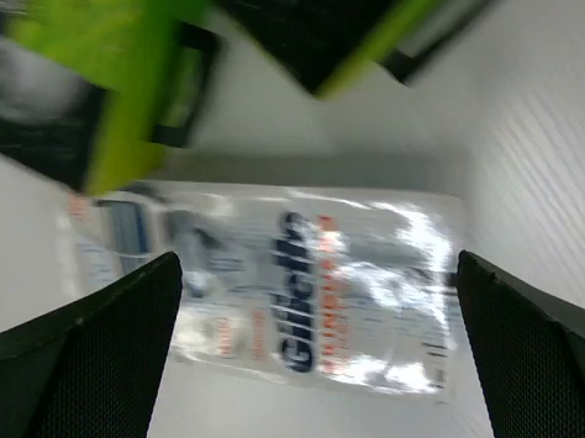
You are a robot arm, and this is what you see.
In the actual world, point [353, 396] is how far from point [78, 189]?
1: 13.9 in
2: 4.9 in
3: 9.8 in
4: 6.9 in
4
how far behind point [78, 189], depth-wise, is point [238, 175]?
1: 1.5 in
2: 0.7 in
1
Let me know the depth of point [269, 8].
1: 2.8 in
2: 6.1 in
2
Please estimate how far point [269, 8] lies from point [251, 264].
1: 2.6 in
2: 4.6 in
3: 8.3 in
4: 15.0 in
2
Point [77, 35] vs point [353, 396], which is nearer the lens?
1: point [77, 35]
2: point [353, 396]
1
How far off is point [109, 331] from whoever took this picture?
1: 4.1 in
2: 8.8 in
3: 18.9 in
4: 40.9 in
1
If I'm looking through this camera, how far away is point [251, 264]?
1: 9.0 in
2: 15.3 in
1
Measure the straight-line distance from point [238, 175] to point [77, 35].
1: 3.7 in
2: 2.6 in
1
